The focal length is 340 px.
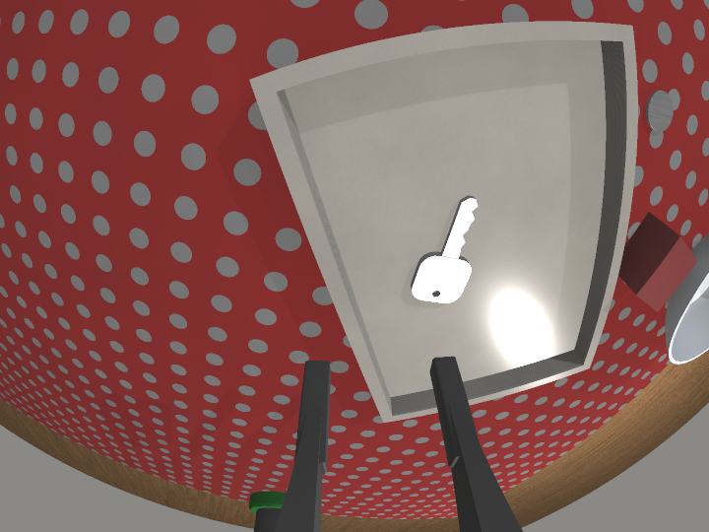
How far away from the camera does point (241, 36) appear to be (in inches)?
4.00

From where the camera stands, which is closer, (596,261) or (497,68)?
(497,68)

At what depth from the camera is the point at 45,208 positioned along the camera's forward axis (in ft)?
0.442

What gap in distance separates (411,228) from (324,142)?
52 mm

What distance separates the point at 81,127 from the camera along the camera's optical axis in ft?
0.373

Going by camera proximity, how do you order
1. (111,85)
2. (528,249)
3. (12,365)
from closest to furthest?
(111,85) → (528,249) → (12,365)

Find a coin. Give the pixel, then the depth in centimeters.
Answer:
[659,110], 10.7 centimeters

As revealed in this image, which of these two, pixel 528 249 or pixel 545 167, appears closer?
pixel 545 167

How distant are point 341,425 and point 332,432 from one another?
14mm

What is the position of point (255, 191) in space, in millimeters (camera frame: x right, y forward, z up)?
(-42, 138, 32)

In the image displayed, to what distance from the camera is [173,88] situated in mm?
110

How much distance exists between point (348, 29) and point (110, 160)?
0.120 m

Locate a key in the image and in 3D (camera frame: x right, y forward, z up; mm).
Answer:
(447,262), at (43, 151, 2)

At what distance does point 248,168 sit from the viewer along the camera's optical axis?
0.433 ft

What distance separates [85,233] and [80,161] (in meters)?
0.043

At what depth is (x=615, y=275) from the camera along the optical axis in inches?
5.65

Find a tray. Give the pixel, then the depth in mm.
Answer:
[441,148], 125 mm

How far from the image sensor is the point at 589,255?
154 mm

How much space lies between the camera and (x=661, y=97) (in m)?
0.103

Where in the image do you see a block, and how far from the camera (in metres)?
(655, 262), 0.131 metres

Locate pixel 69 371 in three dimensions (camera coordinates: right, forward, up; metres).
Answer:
(-0.260, 0.220, -0.097)
